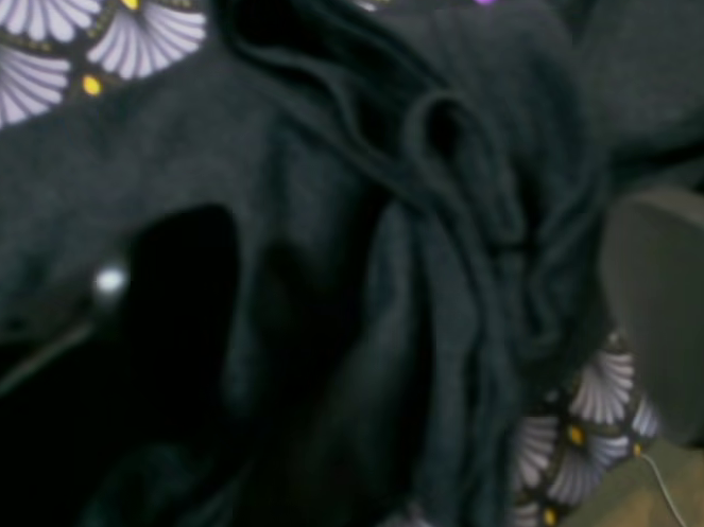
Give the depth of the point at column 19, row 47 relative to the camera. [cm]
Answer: Judging by eye, the point at column 19, row 47 is 16.1 cm from the camera.
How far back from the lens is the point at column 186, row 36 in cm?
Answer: The range from the camera to the point at column 186, row 36 is 16.7 cm.
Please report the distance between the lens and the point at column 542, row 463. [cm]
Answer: From where the picture was taken, the point at column 542, row 463 is about 17.0 cm away.
